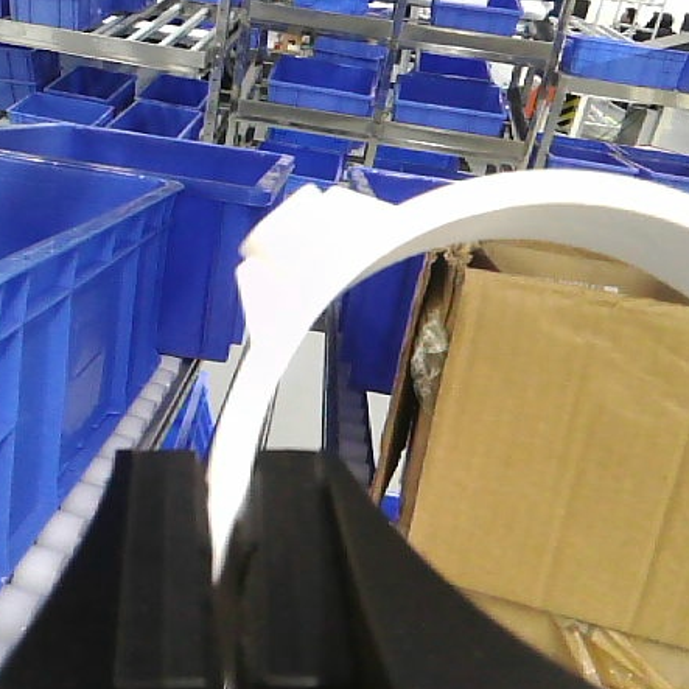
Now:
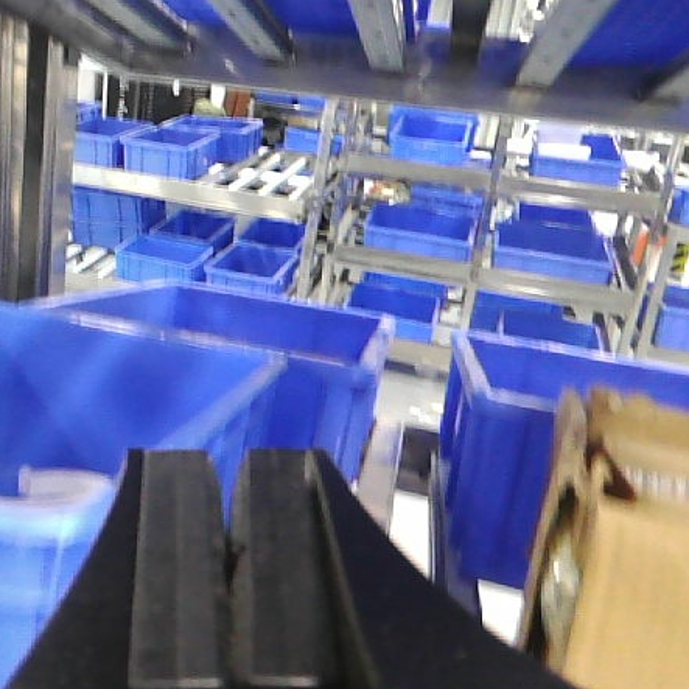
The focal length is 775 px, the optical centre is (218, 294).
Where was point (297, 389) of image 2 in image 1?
[197, 217]
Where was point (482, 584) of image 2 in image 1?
[371, 394]
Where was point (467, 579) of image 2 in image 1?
[355, 389]
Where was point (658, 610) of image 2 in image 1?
[517, 360]
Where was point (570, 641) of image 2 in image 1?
[437, 395]
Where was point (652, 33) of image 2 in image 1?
out of view
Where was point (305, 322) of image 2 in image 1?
[205, 160]
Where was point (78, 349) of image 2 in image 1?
out of view
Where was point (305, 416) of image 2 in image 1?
[202, 239]
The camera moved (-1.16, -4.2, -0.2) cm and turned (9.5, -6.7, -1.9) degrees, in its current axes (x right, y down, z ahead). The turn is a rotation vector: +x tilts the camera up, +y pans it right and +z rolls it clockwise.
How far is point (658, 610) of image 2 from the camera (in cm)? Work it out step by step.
Same point in image 1: (517, 360)
Lens distortion: small
Corrected for the turn = (517, 360) rotated by (-9.5, 6.7, 1.9) degrees = (633, 513)
Parallax in y = 513 - 610 = -97 px
Pixels from centre = 513 - 294 = 219 px
Depth = (focal length * move down - pixels from centre * move ahead) / parallax = (775 * (-4.2) - 219 * (-0.2)) / (-97) = (-3255 - (-43.8)) / (-97) = -3211.2 / (-97) = 33.1 cm
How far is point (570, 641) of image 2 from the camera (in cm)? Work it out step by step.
Same point in image 1: (437, 395)
Lens distortion: small
Corrected for the turn = (437, 395) rotated by (-9.5, 6.7, 1.9) degrees = (543, 547)
Parallax in y = 547 - 641 = -94 px
Pixels from centre = 547 - 294 = 253 px
Depth = (focal length * move down - pixels from centre * move ahead) / parallax = (775 * (-4.2) - 253 * (-0.2)) / (-94) = (-3255 - (-50.6)) / (-94) = -3204.4 / (-94) = 34.1 cm
